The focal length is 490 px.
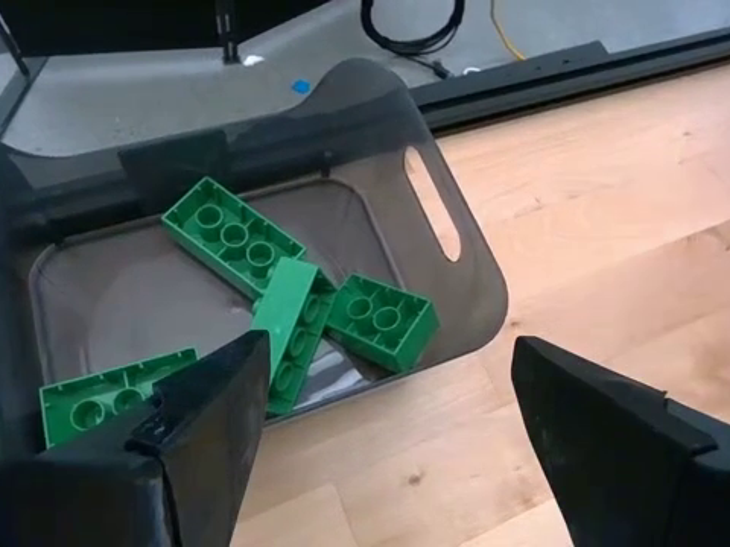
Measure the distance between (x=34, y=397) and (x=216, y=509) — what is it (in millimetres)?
186

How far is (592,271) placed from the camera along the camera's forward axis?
0.958ft

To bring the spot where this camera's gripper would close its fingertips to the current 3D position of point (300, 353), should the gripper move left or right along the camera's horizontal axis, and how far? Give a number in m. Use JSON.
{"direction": "left", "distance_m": 0.036}

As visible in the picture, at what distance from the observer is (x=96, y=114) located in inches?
48.30

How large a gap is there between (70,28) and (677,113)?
1359mm

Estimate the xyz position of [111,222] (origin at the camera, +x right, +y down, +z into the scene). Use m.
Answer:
(-0.130, -0.026, 0.249)

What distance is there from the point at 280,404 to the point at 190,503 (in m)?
0.148

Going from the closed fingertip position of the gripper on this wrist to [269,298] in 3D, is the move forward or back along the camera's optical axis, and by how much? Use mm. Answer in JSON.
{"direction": "forward", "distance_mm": 106}

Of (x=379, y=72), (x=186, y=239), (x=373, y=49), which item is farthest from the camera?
(x=373, y=49)

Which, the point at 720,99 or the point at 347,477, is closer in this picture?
the point at 347,477

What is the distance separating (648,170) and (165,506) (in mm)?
356

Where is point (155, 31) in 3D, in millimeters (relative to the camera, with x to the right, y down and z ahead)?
(-541, -627, 1255)

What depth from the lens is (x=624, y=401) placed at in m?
0.073

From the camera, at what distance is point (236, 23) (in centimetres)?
129.9

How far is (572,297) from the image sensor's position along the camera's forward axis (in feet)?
0.928

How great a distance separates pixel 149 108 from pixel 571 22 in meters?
1.324

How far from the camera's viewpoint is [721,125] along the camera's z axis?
35.6cm

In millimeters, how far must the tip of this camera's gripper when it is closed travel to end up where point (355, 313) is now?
132

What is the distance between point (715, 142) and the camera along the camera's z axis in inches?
13.74

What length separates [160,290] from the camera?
0.805ft

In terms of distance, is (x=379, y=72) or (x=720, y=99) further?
(x=720, y=99)

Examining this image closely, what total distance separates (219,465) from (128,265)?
0.201 m

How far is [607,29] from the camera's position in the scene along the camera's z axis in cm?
161.6

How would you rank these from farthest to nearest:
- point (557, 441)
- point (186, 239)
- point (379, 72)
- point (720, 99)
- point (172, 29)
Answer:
point (172, 29) → point (720, 99) → point (186, 239) → point (379, 72) → point (557, 441)

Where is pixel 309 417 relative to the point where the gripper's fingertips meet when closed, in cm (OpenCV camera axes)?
(-3.4, 4.9, 12.5)

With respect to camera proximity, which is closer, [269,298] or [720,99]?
[269,298]

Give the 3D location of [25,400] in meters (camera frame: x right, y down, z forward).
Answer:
(-0.148, 0.055, 0.207)
